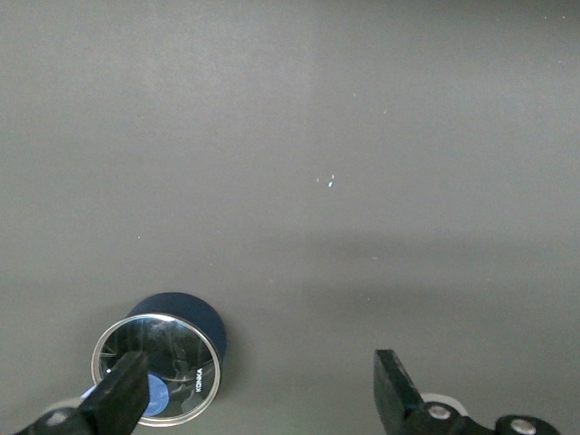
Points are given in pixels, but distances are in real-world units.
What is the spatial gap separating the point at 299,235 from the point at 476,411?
420 millimetres

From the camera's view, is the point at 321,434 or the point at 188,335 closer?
the point at 188,335

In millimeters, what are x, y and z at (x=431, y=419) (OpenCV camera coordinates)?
(37, 53, 100)

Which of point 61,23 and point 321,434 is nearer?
point 61,23

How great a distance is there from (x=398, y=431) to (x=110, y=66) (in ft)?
1.808

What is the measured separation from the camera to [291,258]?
568 millimetres

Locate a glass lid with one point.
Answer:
(159, 369)

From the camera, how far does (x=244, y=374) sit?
609 mm

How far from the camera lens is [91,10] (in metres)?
0.496

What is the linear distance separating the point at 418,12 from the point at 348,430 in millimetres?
633

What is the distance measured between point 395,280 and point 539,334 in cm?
24.9

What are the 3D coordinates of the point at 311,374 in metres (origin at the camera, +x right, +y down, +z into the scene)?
(0.033, 0.250, 0.610)

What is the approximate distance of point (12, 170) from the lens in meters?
0.538

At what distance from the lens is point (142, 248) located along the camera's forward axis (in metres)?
0.563

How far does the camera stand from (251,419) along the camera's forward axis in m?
0.627

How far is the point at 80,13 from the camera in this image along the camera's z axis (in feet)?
1.631

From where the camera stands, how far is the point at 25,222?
55.4cm

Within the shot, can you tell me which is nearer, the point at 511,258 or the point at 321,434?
the point at 511,258
